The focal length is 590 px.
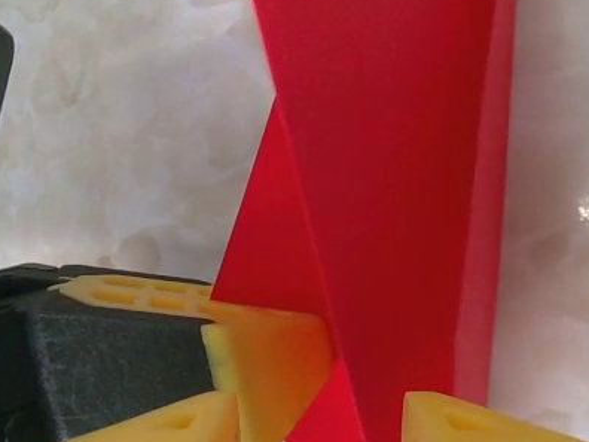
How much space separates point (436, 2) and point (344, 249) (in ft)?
0.19

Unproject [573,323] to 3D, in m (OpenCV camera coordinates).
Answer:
(0.061, 0.022, 0.126)

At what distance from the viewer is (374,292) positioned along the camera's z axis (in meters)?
0.12

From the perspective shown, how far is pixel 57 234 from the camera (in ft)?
0.82

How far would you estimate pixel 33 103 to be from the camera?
255 mm

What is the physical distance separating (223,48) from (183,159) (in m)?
0.04

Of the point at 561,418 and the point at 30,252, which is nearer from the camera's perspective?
the point at 561,418

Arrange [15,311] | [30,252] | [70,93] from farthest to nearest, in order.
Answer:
1. [30,252]
2. [70,93]
3. [15,311]

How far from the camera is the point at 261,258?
0.451 ft

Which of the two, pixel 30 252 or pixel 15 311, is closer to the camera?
pixel 15 311

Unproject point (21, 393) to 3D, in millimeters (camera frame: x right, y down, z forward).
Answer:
(-54, 34, 118)

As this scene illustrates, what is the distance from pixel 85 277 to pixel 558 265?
111 millimetres

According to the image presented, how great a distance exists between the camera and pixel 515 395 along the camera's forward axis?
13.5cm

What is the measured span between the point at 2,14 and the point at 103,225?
11.9 cm

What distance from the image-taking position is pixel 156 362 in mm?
115

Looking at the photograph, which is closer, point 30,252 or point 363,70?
point 363,70

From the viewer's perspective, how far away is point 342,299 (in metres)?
0.12

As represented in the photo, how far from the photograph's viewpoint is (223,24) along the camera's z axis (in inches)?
7.24

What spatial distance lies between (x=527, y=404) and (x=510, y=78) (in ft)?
0.25

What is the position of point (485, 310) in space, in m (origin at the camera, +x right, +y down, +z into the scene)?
(0.044, 0.020, 0.132)

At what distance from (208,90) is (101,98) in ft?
0.19

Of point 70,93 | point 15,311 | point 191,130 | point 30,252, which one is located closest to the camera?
point 15,311

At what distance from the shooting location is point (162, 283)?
0.15 m
